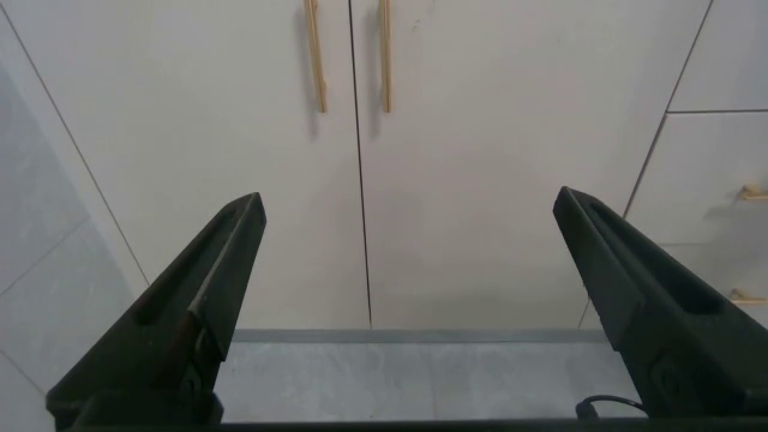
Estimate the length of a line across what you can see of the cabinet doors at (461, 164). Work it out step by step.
True span ≈ 35.8 cm
Endpoints: (363, 164), (642, 164)
Span in the image = 642 − 363 = 279 px
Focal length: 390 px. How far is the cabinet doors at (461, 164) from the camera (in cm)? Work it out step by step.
Distance from the camera = focal length × true span ÷ span in the image = 390 × 35.8 ÷ 279 = 50.0 cm
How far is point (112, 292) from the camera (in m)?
0.590
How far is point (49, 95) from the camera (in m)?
0.452
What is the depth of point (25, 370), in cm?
47.2
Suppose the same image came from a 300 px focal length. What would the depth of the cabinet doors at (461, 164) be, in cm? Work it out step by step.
Distance from the camera = focal length × true span ÷ span in the image = 300 × 35.8 ÷ 279 = 38.5 cm
